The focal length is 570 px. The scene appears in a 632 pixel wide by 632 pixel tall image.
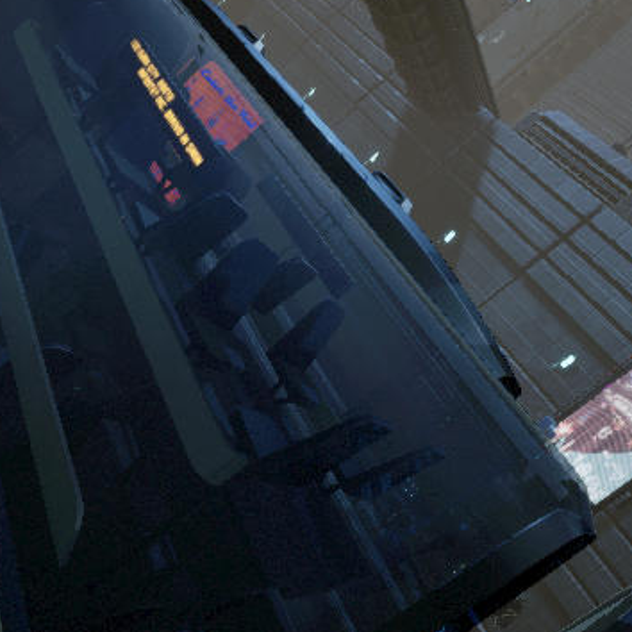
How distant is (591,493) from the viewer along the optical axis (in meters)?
17.4

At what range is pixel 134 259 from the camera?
12.9 ft

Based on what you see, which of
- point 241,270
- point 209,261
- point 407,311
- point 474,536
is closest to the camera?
point 241,270

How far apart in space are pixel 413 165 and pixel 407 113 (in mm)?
2679

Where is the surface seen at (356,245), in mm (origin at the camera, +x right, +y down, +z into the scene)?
(1745, -3029, 24251)

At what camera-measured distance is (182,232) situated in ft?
14.6

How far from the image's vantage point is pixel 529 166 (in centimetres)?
2169

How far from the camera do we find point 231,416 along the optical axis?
3520 mm

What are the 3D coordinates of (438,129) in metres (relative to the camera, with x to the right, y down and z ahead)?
(5.30, -8.07, 24.31)

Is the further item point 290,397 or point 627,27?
point 627,27

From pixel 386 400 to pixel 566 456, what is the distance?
6419 millimetres

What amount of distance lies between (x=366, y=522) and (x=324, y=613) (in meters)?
6.25

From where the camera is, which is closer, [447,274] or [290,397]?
[447,274]

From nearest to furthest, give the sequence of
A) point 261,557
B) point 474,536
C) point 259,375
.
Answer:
point 261,557, point 259,375, point 474,536

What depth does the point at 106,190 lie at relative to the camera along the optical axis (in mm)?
4364

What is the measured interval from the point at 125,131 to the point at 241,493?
341 cm

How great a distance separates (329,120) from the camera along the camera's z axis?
90.6 ft

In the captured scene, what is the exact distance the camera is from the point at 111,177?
5235 mm

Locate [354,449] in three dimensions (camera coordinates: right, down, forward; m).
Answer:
(0.24, 0.80, 3.45)

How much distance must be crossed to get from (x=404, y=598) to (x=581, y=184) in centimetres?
1572

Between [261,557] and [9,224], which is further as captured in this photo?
[9,224]

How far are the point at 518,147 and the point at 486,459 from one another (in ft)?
39.7

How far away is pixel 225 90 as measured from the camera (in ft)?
104
